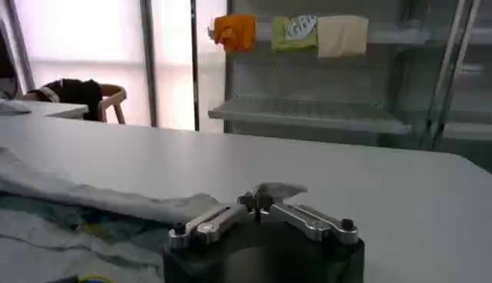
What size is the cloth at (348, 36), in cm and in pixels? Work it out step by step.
Physical size ≈ 19.1 cm
Edges: (317, 36), (367, 36)
Size in the image = 367 − 317 = 50 px
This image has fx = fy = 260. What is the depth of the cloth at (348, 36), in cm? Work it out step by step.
Distance from the camera = focal length × physical size ÷ size in the image = 260 × 19.1 ÷ 50 = 99.3 cm
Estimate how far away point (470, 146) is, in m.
1.338
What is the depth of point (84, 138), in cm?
62.0
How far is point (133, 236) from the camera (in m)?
0.289
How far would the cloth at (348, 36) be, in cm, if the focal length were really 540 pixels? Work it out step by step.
Distance from the camera = focal length × physical size ÷ size in the image = 540 × 19.1 ÷ 50 = 206.3 cm
